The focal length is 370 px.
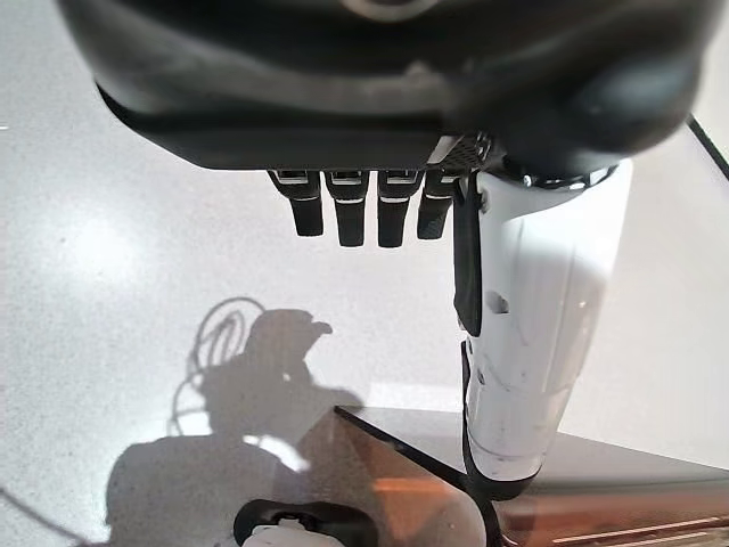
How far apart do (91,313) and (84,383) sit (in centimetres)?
8.7

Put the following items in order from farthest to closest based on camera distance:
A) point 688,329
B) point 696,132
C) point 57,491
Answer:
point 696,132 → point 688,329 → point 57,491

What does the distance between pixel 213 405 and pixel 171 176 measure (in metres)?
0.355

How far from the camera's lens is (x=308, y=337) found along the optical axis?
0.555 metres

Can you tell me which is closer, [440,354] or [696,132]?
[440,354]

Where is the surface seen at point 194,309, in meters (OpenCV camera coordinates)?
(-0.251, 0.057, 0.516)

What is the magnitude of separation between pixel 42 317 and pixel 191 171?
0.926 ft

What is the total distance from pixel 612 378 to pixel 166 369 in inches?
31.51

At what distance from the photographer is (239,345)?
1.701 ft

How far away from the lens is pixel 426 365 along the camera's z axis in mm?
604

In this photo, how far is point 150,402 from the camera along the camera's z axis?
1.512ft

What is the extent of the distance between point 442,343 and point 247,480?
1.143 ft

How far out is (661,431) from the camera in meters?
0.735

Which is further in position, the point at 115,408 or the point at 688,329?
the point at 688,329

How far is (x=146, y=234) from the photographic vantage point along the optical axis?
0.534 meters

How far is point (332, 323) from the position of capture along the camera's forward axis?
577 millimetres

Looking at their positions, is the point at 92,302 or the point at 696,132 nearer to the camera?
the point at 92,302

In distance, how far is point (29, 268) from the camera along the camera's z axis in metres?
0.472

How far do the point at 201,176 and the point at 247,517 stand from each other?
19.25 inches

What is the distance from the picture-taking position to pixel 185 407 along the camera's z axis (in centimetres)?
47.1

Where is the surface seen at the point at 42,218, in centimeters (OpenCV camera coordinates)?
(-44.9, -6.9, 49.9)

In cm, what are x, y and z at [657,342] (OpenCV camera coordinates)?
(63.8, 16.5, 82.8)

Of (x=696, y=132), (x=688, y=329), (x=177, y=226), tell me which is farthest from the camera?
(x=696, y=132)
